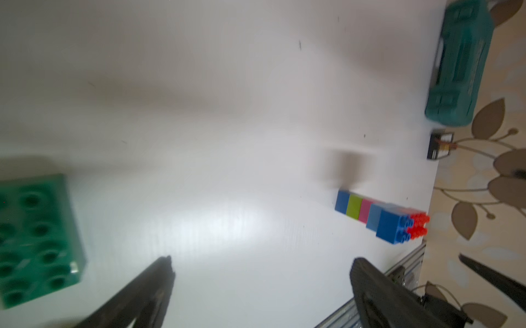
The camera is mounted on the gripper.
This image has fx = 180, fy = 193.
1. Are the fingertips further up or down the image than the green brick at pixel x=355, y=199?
down
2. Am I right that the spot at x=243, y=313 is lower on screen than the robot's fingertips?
yes
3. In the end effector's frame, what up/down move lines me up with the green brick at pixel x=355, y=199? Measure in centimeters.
down: 7.8 cm
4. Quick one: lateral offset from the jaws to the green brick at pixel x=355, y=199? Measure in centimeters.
right: 13.6 cm
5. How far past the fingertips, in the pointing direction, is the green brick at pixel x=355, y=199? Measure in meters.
0.154 m
